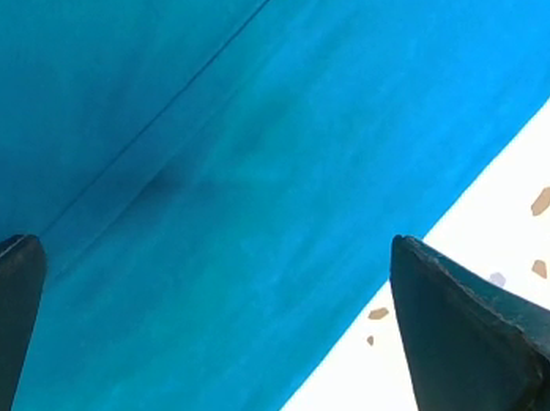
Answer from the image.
[request] Depth reading at the cloth located at x=207, y=77? Measure in m. Answer in JSON.
[reply] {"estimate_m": 0.162}
[request] How far back from the lens is point x=533, y=164? Measure in m. Answer in JSON.
[reply] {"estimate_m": 0.250}
[request] Distance between the cloth located at x=207, y=77 and point x=93, y=348 please
Measure in m. Answer in JSON.
[reply] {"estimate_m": 0.086}
